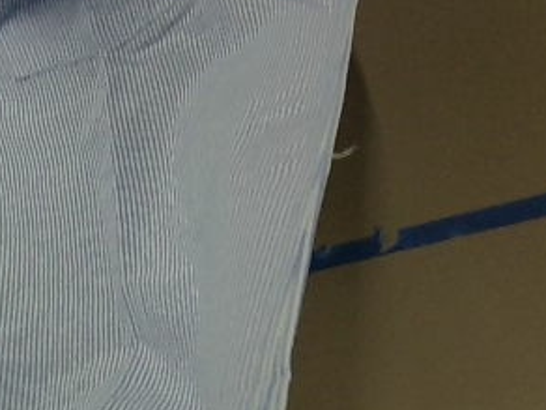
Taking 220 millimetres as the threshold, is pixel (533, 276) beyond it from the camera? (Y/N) Y
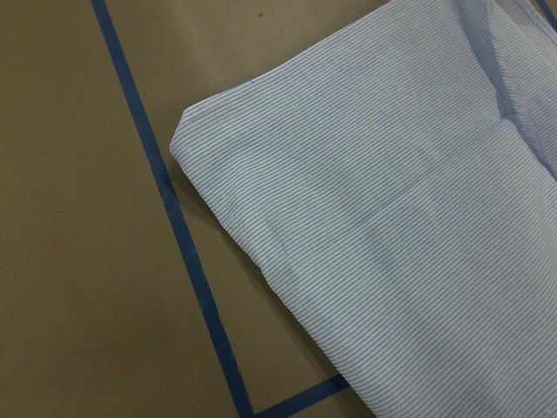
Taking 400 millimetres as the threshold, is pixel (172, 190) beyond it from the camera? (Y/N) N
